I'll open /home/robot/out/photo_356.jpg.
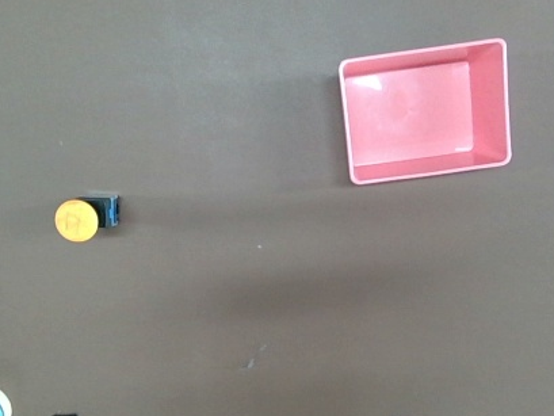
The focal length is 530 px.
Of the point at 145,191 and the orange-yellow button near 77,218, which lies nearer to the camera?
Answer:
orange-yellow button near 77,218
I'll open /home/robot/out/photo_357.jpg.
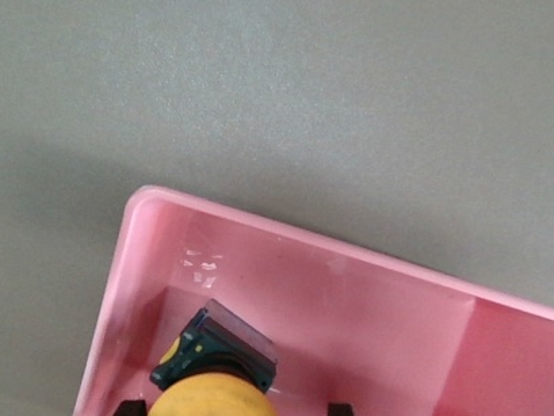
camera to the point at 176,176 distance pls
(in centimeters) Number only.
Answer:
21.6
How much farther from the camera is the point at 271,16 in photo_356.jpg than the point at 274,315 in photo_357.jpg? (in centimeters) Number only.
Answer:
29.7
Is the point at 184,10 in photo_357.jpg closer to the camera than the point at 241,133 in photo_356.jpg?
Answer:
Yes
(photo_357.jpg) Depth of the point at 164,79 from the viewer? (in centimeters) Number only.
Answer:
21.2
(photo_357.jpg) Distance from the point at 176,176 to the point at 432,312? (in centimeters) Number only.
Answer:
12.2
